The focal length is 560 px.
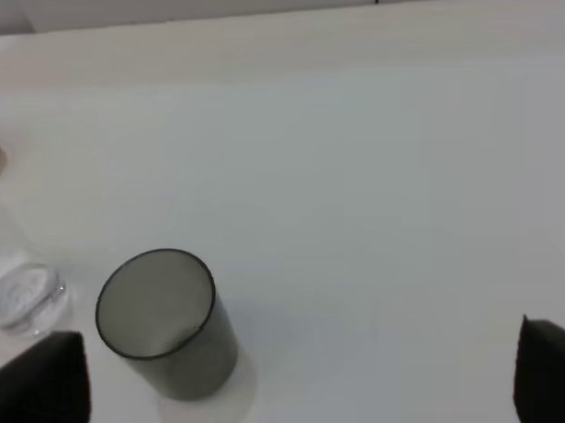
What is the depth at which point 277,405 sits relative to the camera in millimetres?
369

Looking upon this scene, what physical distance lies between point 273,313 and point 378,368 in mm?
82

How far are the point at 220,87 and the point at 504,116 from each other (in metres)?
0.276

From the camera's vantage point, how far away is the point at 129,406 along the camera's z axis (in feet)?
1.238

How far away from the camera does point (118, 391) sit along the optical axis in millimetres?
384

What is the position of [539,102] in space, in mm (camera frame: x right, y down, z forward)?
(235, -100, 516)

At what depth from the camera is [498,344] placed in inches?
14.87

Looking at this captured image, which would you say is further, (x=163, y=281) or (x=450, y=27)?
(x=450, y=27)

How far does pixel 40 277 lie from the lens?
423 mm

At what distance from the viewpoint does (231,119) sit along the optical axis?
53.9cm

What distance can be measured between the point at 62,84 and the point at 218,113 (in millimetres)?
181

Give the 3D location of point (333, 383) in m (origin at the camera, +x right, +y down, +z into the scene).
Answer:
(0.034, 0.114, 0.373)

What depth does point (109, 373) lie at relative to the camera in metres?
0.391

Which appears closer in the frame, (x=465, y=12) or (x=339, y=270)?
(x=339, y=270)

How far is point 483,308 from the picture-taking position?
15.48 inches

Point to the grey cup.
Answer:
(169,326)

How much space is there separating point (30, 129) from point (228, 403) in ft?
1.126
